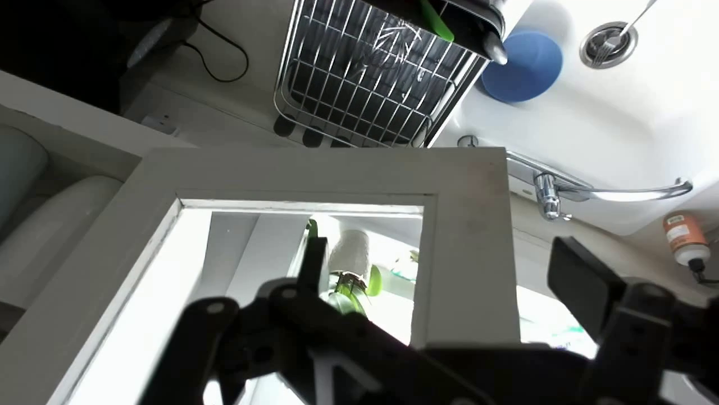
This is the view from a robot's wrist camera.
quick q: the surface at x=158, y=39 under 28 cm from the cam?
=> No
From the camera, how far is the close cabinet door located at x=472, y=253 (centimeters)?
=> That's 26.1 cm.
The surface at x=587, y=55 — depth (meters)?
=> I'd say 0.933 m.
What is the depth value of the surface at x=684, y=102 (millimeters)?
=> Approximately 964 mm.
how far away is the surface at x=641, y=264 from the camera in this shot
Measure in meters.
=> Roughly 1.184 m from the viewpoint.
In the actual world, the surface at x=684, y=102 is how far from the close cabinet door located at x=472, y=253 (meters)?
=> Estimated: 1.016 m.
